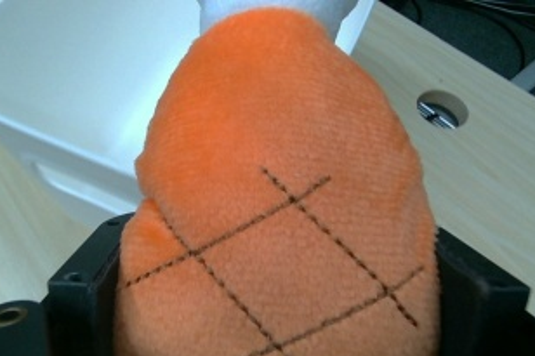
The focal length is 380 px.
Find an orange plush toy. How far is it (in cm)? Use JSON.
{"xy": [278, 283], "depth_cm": 6.4}
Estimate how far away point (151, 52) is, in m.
0.350
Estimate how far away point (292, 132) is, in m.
0.067
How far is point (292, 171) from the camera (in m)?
0.066
